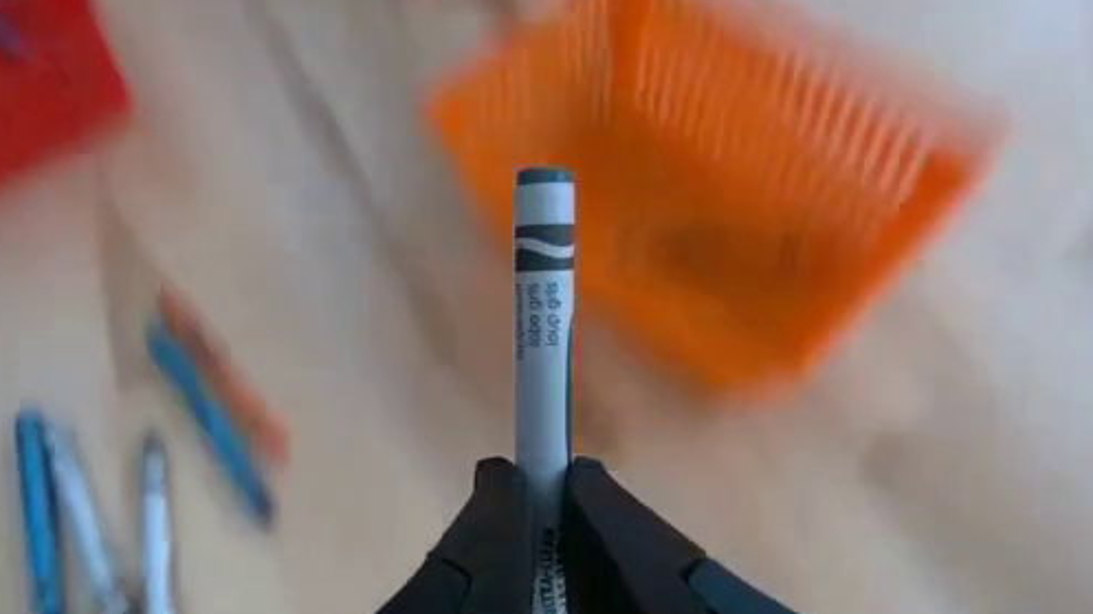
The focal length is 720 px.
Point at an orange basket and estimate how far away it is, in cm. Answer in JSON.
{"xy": [773, 166], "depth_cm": 27.3}
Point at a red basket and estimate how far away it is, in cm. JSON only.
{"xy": [5, 84], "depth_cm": 27.8}
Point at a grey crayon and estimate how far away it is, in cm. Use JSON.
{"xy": [544, 183], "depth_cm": 9.9}
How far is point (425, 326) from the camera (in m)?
0.272
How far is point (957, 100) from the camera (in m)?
0.293
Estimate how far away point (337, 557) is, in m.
0.239
